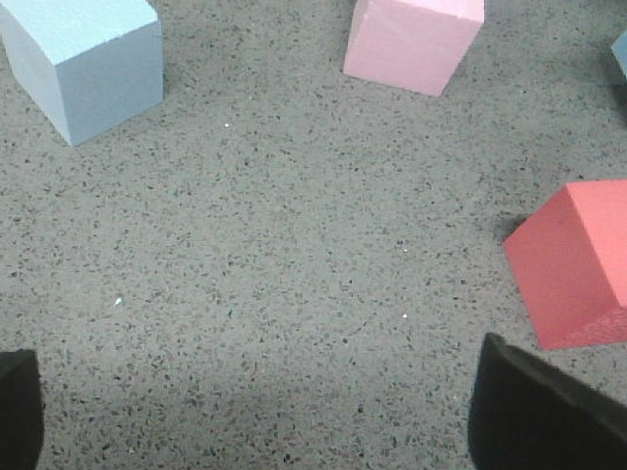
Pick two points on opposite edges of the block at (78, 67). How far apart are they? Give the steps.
Physical span: about 8.2 cm
Edges: (11, 67), (162, 67)
Span in the image = 162 - 11 = 151 px
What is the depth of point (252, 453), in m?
0.255
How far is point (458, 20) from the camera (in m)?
0.317
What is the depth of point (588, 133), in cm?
37.0
